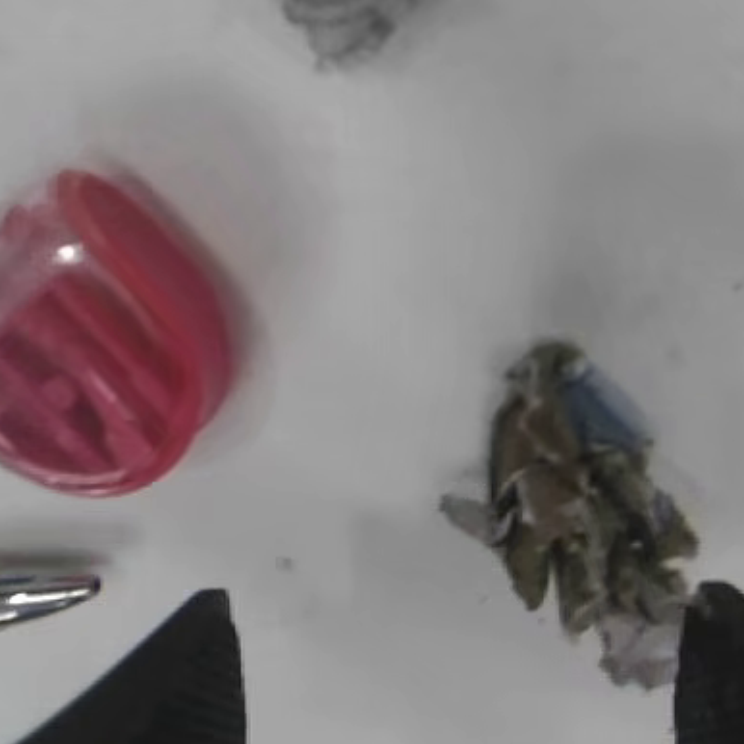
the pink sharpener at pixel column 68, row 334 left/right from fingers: 52 millimetres to the left
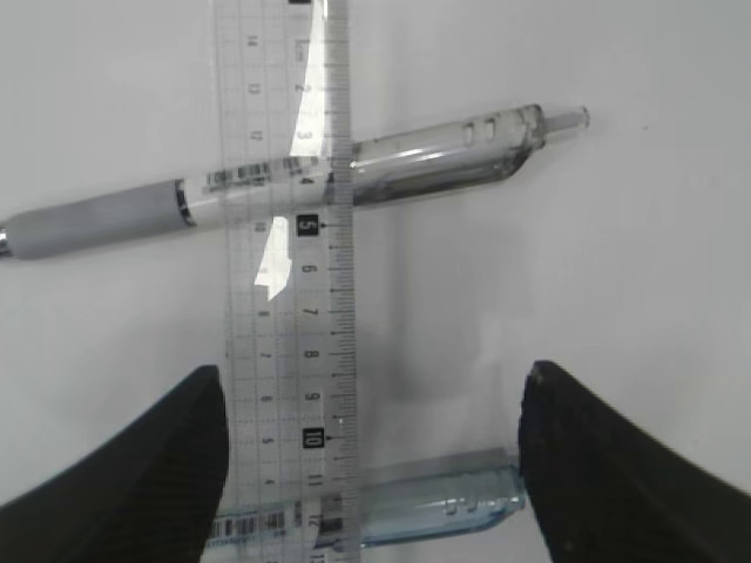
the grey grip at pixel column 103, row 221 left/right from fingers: 59 millimetres to the left
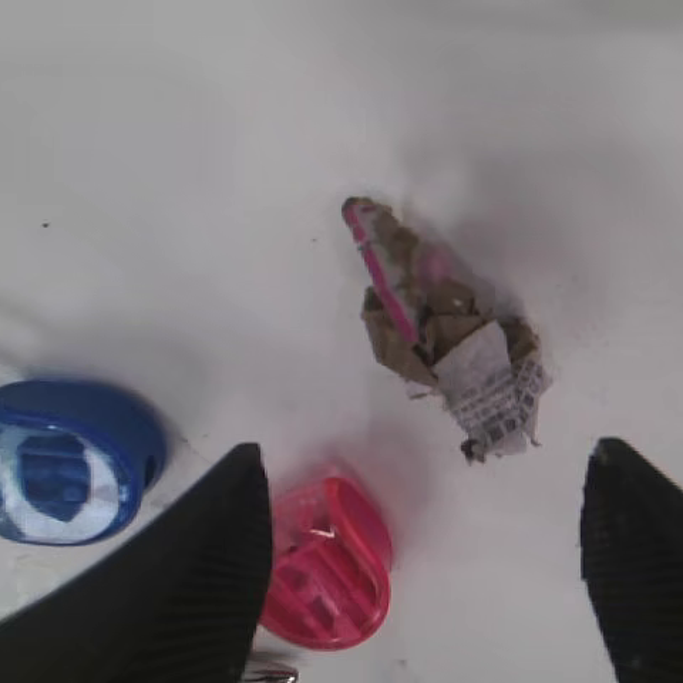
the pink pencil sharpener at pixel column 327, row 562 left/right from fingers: 23 millimetres to the left
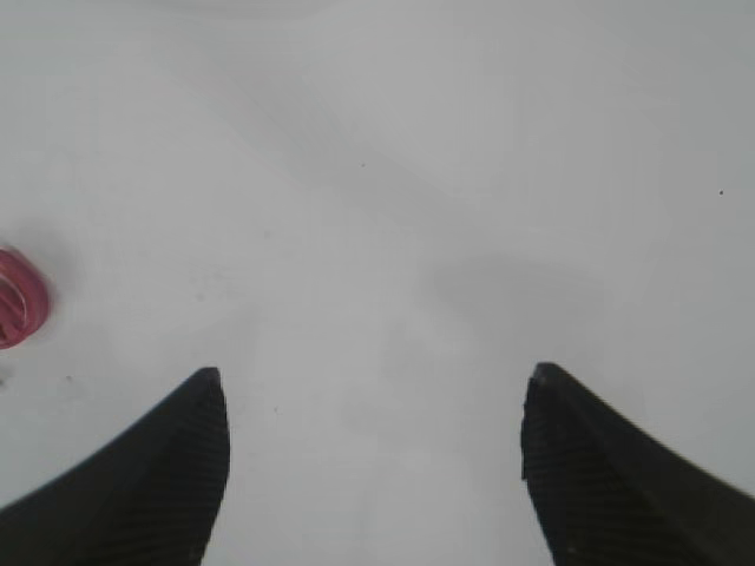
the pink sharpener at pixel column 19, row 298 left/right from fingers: 153 millimetres to the left
